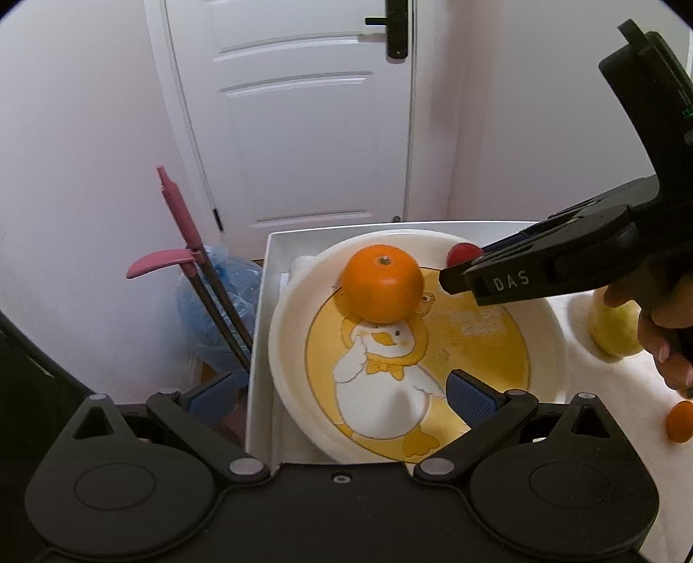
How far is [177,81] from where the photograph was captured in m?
0.778

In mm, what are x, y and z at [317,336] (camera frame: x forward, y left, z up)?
(230, 18, -26)

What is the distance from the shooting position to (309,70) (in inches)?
32.78

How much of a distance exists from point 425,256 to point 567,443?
223 millimetres

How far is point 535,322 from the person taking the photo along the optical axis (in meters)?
0.213

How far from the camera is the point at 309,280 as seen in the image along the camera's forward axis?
0.236 metres

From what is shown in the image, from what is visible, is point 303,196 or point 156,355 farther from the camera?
point 303,196

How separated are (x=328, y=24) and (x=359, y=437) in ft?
3.497

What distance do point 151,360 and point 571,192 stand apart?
1.118 metres

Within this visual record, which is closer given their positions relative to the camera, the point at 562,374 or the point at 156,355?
the point at 562,374

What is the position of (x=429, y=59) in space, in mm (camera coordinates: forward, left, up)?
(808, -281, 785)

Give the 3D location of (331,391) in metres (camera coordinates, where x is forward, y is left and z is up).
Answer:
(0.204, 0.007, -0.059)

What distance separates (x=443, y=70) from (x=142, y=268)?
3.445 feet

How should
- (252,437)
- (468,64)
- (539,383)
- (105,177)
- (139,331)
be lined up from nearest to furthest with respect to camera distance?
(252,437)
(539,383)
(105,177)
(139,331)
(468,64)

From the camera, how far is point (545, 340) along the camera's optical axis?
201mm

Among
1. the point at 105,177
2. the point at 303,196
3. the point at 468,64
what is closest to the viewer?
the point at 105,177

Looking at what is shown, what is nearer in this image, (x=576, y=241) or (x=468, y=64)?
(x=576, y=241)

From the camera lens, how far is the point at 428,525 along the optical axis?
44mm

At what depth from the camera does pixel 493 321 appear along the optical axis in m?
0.237

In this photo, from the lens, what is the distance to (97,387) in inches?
20.79

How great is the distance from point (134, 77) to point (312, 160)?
0.694 meters

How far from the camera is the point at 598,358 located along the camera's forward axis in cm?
21.2
